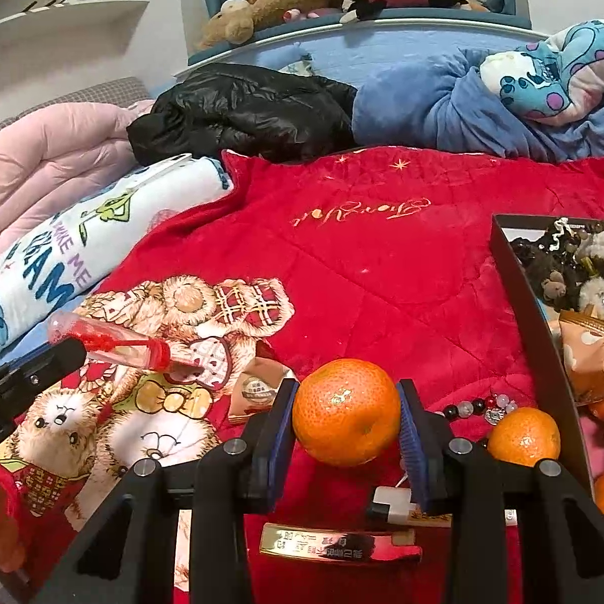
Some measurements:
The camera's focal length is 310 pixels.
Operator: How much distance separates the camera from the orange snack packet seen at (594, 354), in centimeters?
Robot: Somewhere near 11.1 cm.
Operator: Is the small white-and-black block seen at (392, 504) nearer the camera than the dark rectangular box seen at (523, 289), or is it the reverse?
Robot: It looks like the small white-and-black block is nearer.
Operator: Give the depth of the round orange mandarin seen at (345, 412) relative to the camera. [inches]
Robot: 3.7 in.
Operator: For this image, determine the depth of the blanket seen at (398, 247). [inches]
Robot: 12.5 in.
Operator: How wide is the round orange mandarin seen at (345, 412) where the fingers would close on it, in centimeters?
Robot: Roughly 3.7 cm.
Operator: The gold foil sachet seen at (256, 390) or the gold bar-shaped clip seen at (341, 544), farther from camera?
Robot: The gold foil sachet lies farther out.
